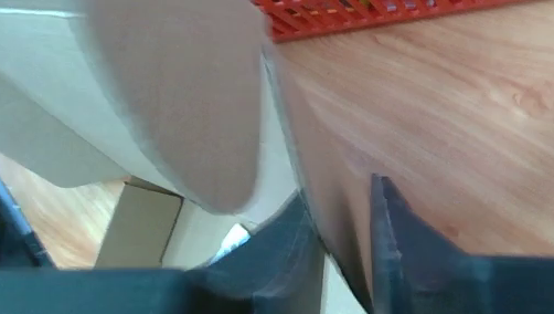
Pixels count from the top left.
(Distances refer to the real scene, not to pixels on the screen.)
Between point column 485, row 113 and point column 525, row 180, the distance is 5.4 cm.
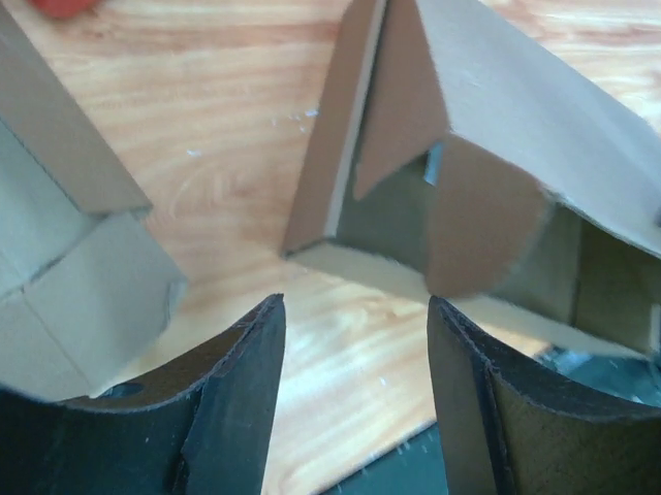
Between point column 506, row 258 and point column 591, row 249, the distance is 25.4 cm.
